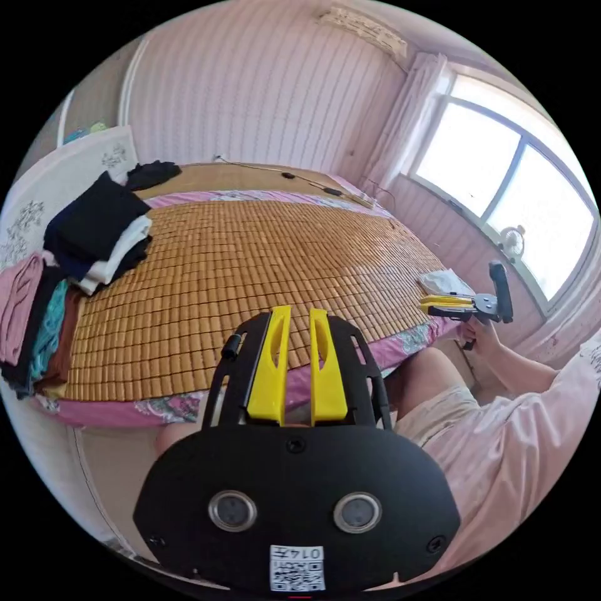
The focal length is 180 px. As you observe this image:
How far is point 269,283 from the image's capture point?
0.568 m

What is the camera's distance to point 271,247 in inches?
27.25

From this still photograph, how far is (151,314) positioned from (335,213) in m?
1.205

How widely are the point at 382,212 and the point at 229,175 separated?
1545mm

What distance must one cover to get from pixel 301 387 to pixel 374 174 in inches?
121.10

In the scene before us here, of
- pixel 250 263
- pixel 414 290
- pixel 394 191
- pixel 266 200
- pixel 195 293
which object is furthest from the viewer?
pixel 394 191

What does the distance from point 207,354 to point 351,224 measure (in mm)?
1098

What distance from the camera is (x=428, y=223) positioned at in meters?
1.852

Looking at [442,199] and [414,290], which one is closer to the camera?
[414,290]

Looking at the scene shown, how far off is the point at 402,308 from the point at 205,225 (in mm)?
947

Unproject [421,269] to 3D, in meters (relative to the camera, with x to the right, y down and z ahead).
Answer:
(0.762, -0.240, 0.968)

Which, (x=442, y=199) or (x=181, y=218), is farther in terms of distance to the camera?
(x=442, y=199)

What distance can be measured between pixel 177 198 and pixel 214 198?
0.264 meters

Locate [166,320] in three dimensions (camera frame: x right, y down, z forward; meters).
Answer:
(-0.373, 0.036, 0.397)

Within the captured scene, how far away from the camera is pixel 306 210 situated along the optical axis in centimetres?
104.2

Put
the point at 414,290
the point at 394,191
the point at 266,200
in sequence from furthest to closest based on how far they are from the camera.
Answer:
the point at 394,191
the point at 266,200
the point at 414,290

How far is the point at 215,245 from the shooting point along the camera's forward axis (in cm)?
62.2

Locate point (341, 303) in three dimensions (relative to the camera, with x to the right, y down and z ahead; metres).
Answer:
(0.131, -0.013, 0.593)

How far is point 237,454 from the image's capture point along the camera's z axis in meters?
0.042

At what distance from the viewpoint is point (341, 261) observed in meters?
0.750

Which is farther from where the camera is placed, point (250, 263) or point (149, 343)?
point (250, 263)

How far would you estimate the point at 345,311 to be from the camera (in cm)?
57.5

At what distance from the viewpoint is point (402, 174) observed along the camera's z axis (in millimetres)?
1935
